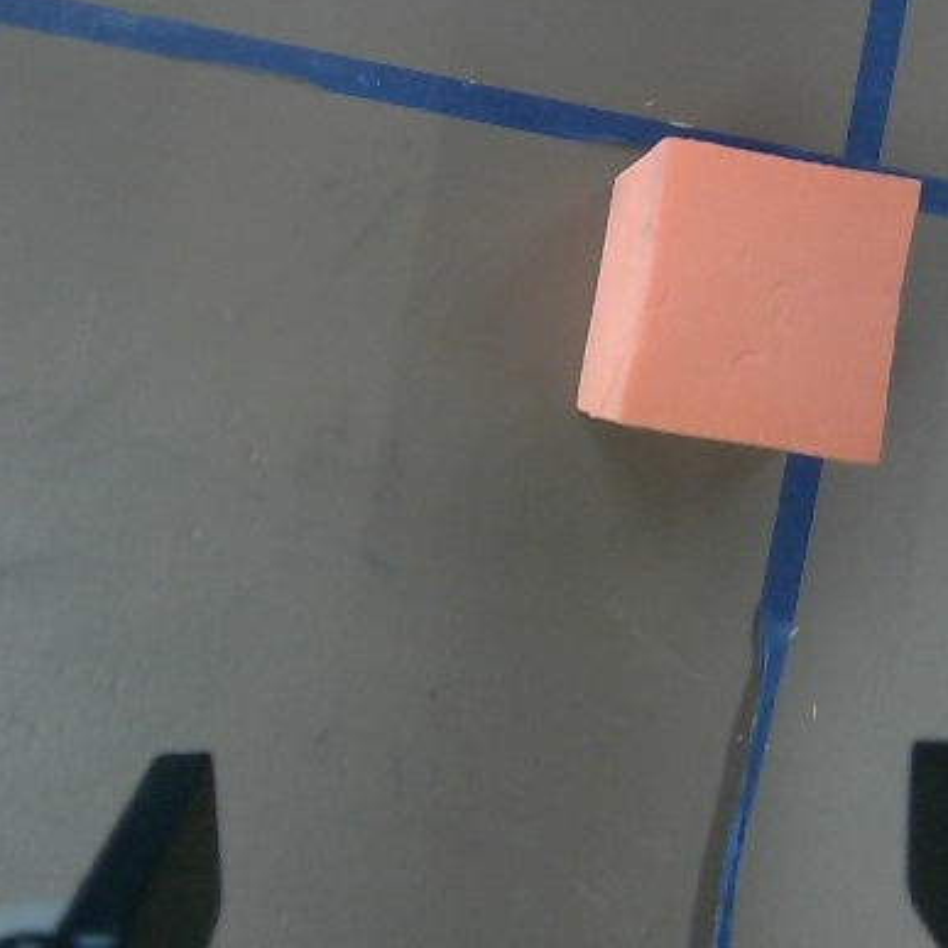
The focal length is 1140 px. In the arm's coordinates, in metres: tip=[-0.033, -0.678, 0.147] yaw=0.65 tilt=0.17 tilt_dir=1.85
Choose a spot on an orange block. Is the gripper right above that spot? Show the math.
Orange block: pixel (745, 312)
Where the gripper would land: (489, 614)
Offset right in the picture ≈ 0.053 m
Offset up in the picture ≈ 0.073 m
Picture right, in the arm's axes = (cos(yaw), sin(yaw)) = (cos(0.65), sin(0.65)) = (0.796, 0.605)
Picture up, in the arm's axes = (-sin(yaw), cos(yaw)) = (-0.605, 0.796)
Move = offset right · picture right + offset up · picture up = 0.053 · (0.796, 0.605) + 0.073 · (-0.605, 0.796) = (-0.002, 0.090) m
Target = tip + move = (-0.033, -0.678) + (-0.002, 0.090) = (-0.035, -0.588) m
Distance to move = √((-0.002)² + 0.090²) = 0.090 m
Lined up (within 0.02 m)? 0.090 ≥ 0.02, so no
